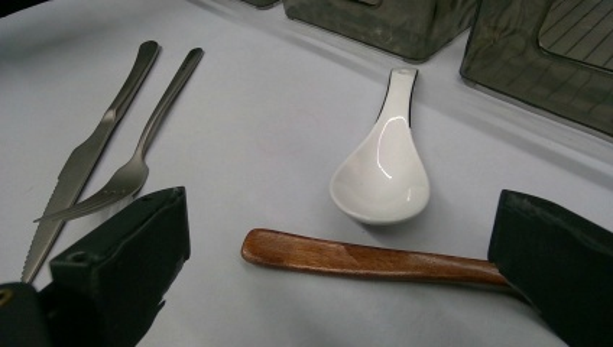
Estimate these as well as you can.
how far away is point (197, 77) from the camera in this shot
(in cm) 25 centimeters.
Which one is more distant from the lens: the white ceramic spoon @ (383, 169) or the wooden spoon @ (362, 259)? The white ceramic spoon.
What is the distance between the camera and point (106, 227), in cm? 6 centimeters.
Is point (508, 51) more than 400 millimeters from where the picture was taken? No.
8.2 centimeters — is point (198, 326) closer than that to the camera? No.
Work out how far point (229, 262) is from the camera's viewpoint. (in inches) 6 inches.
